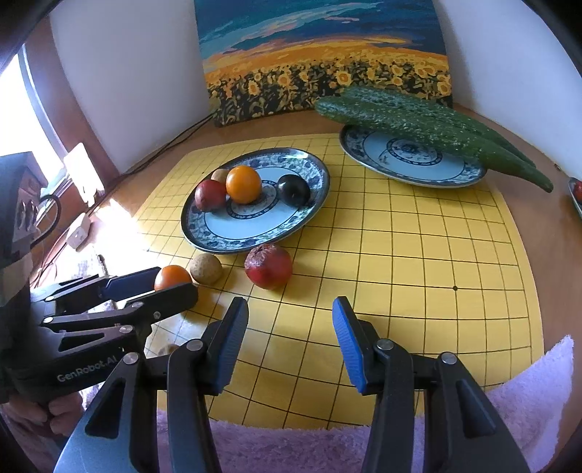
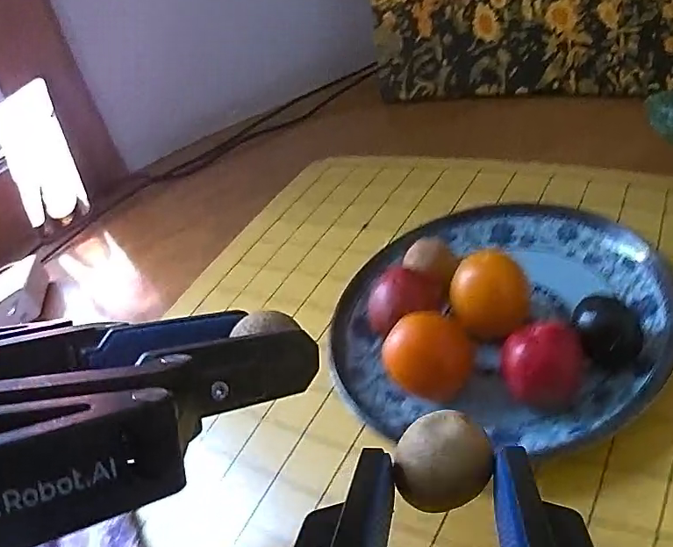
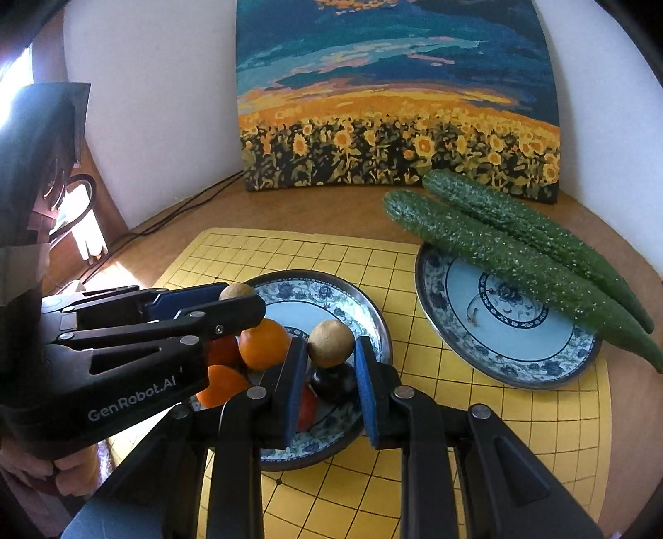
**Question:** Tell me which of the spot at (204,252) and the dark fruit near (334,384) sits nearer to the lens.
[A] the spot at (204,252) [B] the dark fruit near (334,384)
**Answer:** B

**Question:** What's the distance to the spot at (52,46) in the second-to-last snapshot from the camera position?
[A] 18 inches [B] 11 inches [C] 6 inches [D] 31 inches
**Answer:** A

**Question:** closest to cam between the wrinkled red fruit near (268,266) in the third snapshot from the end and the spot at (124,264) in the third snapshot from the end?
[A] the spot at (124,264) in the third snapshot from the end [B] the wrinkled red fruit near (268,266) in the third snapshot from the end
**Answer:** B

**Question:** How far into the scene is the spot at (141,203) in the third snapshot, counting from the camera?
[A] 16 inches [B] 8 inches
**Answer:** A

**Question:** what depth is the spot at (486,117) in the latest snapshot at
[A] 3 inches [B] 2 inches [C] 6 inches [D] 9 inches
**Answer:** D

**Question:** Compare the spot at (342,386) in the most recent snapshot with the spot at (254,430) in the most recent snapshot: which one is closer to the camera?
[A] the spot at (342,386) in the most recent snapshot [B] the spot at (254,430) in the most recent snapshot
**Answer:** B

